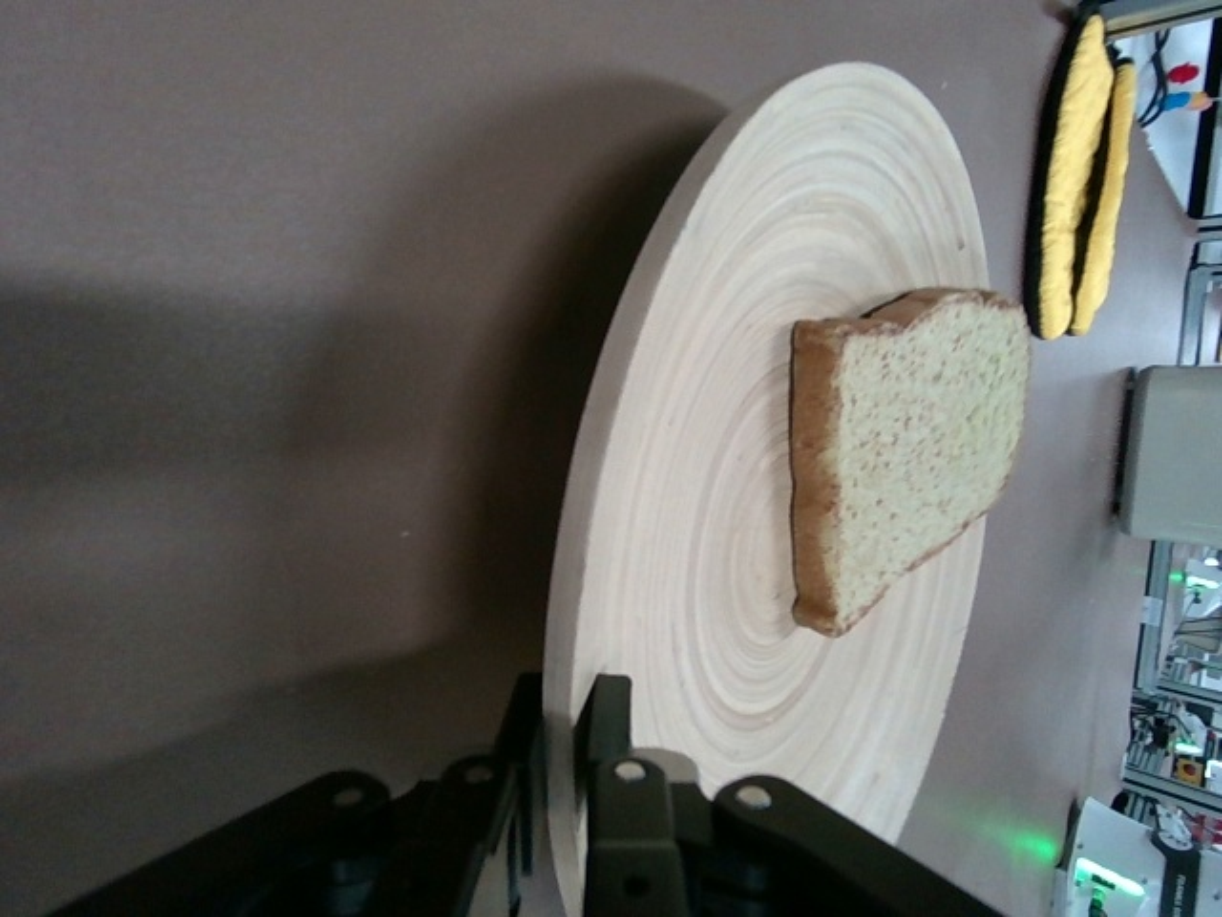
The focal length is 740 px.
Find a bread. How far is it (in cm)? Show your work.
Position in the image: (917, 440)
Edges: (908, 293), (908, 570)
Apparent span = 570 - 293 = 277 px
True span ≈ 10.8 cm
Depth = focal length × true span / apparent span = 740 × 10.8 / 277 = 28.9 cm
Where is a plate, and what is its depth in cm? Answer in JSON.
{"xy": [726, 480], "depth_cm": 22.8}
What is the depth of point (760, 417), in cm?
23.7
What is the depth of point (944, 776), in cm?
52.9
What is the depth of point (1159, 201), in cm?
111.2
